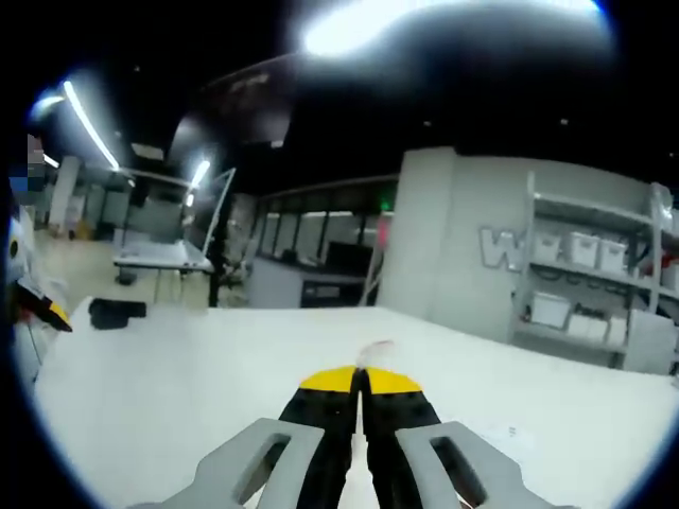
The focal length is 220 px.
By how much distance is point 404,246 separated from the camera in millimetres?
2699

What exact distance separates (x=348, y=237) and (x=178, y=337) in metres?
3.639

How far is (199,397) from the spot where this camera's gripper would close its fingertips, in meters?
0.258

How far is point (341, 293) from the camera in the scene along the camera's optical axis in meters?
2.513

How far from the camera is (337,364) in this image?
16.71 inches

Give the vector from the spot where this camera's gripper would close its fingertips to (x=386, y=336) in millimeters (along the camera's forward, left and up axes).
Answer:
(539, -87, -169)

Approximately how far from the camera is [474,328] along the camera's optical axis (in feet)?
7.259

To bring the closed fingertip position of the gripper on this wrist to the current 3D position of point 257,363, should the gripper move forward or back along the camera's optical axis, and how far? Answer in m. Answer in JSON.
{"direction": "forward", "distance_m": 0.220}

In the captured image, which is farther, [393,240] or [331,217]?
[331,217]

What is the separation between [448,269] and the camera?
2478mm

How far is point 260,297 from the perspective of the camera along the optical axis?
253.2 centimetres

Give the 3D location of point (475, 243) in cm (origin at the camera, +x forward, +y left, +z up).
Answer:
(234.0, -140.2, 24.1)

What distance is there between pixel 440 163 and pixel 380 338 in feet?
8.513

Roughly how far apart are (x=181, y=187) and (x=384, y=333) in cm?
492.1

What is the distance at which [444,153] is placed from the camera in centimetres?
248.6

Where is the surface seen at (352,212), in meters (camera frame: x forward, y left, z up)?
(3.873, 0.038, 0.903)

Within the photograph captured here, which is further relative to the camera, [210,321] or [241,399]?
[210,321]

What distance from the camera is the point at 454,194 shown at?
252.1 cm

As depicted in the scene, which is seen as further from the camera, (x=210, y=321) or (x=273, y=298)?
(x=273, y=298)

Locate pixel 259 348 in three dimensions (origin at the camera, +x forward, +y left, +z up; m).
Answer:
(0.406, 0.195, -0.172)

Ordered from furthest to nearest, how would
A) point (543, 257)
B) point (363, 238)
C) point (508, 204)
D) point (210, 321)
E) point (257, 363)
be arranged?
1. point (363, 238)
2. point (508, 204)
3. point (543, 257)
4. point (210, 321)
5. point (257, 363)

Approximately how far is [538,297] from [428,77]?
2.361 m

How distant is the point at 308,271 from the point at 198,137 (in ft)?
5.841

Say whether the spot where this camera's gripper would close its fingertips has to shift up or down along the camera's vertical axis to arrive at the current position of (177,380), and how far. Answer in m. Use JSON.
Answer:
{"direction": "down", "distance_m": 0.110}

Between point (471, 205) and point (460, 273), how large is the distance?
0.835 meters

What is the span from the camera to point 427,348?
0.608 meters

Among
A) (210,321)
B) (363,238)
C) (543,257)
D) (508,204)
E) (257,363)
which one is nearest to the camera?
(257,363)
